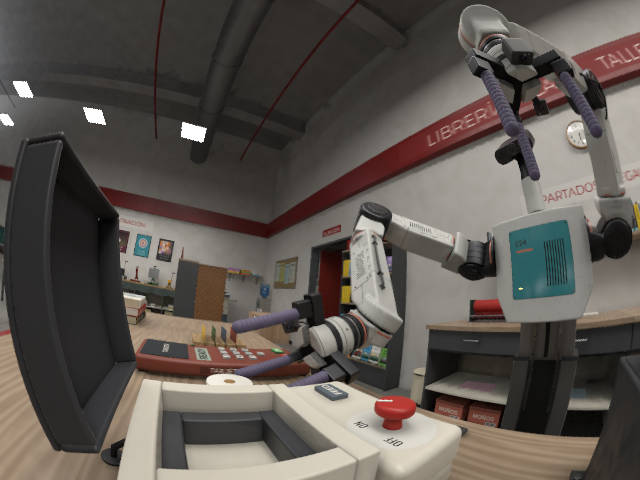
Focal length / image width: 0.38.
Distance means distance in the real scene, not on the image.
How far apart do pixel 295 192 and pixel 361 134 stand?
106.27 inches

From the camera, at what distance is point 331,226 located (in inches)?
179.34

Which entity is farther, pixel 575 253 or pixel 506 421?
pixel 506 421

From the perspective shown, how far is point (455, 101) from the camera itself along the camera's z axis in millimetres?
2492

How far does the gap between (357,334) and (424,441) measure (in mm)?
237

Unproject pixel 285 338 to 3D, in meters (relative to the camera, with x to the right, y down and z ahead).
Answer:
(-0.775, 2.212, 5.112)

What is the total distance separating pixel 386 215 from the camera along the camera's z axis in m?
0.699

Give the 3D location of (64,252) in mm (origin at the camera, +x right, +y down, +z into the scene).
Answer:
(-144, 7, 82)

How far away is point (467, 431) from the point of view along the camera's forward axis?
200mm

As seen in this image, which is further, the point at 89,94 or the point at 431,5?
the point at 89,94

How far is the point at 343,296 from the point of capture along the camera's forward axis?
342.9cm

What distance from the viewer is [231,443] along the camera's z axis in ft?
0.463

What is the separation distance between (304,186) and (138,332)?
18.609ft

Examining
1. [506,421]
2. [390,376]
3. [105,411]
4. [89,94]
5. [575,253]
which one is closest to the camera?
[105,411]

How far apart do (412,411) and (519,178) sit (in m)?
2.591

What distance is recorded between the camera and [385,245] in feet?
9.895

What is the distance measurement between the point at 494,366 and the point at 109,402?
2546 millimetres

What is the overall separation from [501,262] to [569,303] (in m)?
0.248

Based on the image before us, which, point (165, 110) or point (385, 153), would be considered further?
point (165, 110)

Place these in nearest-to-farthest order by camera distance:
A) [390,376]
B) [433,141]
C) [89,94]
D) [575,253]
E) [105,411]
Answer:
[105,411]
[575,253]
[390,376]
[433,141]
[89,94]

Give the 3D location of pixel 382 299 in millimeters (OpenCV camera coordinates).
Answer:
(113, 107, 420)

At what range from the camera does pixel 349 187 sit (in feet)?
13.352

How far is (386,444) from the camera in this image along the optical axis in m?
0.116
